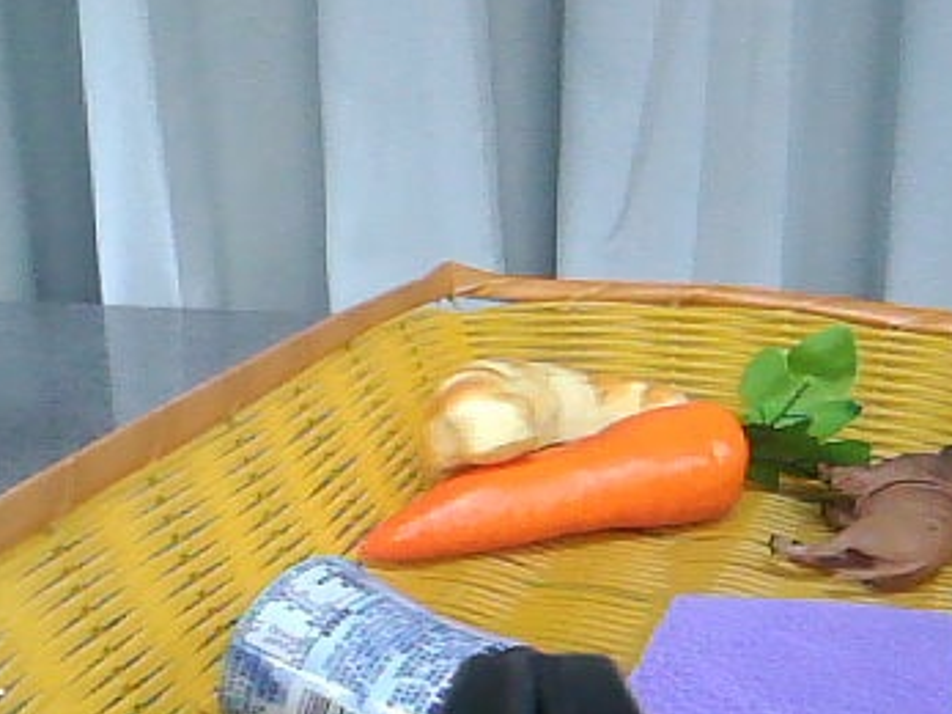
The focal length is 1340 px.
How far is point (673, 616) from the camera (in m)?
0.270
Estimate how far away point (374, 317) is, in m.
0.459
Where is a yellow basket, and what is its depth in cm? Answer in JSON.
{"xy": [58, 660], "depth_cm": 30.5}
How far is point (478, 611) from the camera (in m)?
0.407
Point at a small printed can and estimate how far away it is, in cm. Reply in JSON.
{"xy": [338, 663], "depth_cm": 29.0}
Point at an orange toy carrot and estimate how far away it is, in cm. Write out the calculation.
Location: (668, 468)
Edge pixels: (370, 533), (748, 449)
Apparent size = sqrt((748 - 370)^2 + (533 - 449)^2) = 387 px
Real size ≈ 13.3 cm
Depth = focal length * real size / apparent size = 1340 * 13.3 / 387 = 46.1 cm
